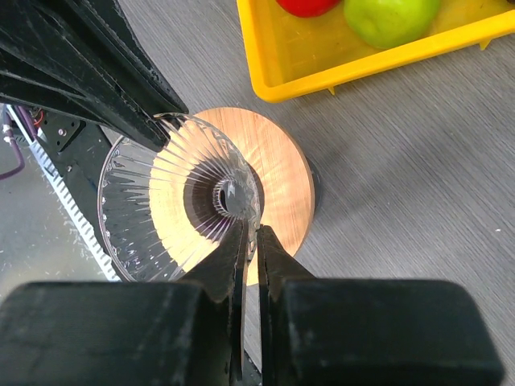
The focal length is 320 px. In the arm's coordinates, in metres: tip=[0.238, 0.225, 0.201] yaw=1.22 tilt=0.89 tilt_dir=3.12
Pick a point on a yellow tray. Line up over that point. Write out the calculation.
Yellow tray: at (299, 56)
Where the gripper would land: (283, 218)
Offset right in the image ≈ -0.025 m (as if seen from straight overhead; perspective puts the point's pixel right of the landing spot)
Offset up in the image ≈ 0.150 m
Image right, in the arm's axes = (cos(yaw), sin(yaw)) = (cos(1.22), sin(1.22)) = (0.344, 0.939)
Image up, in the arm's axes = (-sin(yaw), cos(yaw)) = (-0.939, 0.344)
Move = offset right × image right + offset up × image up = -0.025 × (0.344, 0.939) + 0.150 × (-0.939, 0.344) = (-0.149, 0.028) m
New position = tip + move = (0.238, 0.225) + (-0.149, 0.028) = (0.089, 0.253) m
Length of the move = √((-0.149)² + 0.028²) = 0.152 m
Lined up already (within 0.02 m)? 0.152 ≥ 0.02, so no
